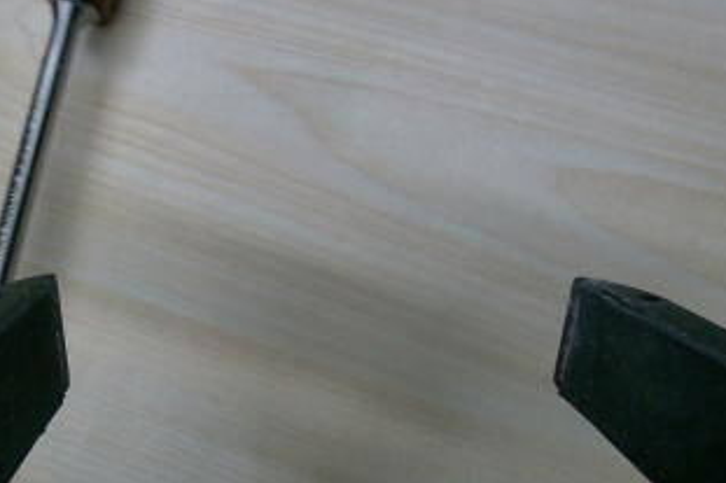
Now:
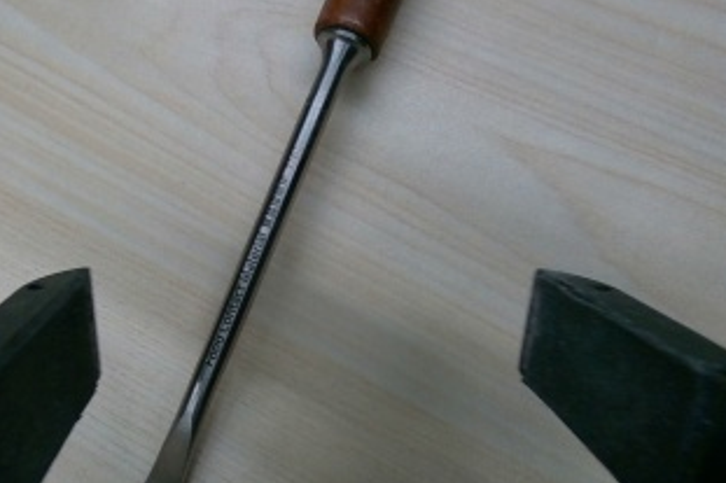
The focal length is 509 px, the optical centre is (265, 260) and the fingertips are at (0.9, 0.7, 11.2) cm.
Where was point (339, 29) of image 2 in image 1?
out of view
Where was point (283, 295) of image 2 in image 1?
[61, 239]
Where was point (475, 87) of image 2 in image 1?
[209, 26]
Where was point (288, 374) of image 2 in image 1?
[79, 312]
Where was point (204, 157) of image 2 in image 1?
out of view
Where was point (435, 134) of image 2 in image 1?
[179, 74]
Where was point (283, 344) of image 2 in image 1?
[70, 284]
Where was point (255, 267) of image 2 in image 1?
[15, 211]
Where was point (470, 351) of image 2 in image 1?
[235, 262]
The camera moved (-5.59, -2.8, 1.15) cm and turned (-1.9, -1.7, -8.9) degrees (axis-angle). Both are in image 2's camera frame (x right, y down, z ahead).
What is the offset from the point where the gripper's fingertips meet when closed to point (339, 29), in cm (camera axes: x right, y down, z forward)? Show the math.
Match in image 1: out of view, so can't triangulate
Estimated depth ~ 12.2 cm
Right of the camera = (x - centre x) * depth / focal length = (339 - 265) * 12.2 / 509 = 1.8 cm
Down from the camera = (y - centre y) * depth / focal length = (29 - 260) * 12.2 / 509 = -5.5 cm
Offset = (right, down, depth) - fingertips = (1.8, -5.5, 12.2) - (0.9, 0.7, 11.2) = (0.9, -6.2, 1.0) cm
If I closed now, would that point be between the fingertips? no
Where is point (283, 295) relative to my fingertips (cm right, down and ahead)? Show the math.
Match in image 1: (61, 239)
Lens distortion: small
With the camera's turn undone = (61, 239) rotated by (1.9, 1.7, 8.9) degrees = (85, 193)
Shift in x = 85 - 283 = -198 px
Pixels from centre = 85 - 265 = -180 px
Depth = (focal length * move right - pixels from centre * move ahead) / shift = (509 * (-5.59) - (-180) * 1.15) / (-198) = (-2845.31 - (-207)) / (-198) = -2638.31 / (-198) = 13.3 cm
Right of the camera = (x - centre x) * depth / focal length = (283 - 265) * 13.3 / 509 = 0.5 cm
Down from the camera = (y - centre y) * depth / focal length = (295 - 260) * 13.3 / 509 = 0.9 cm
Offset = (right, down, depth) - fingertips = (0.5, 0.9, 13.3) - (0.9, 0.7, 11.2) = (-0.4, 0.2, 2.1) cm
If I closed now, would that point be between the fingertips? no
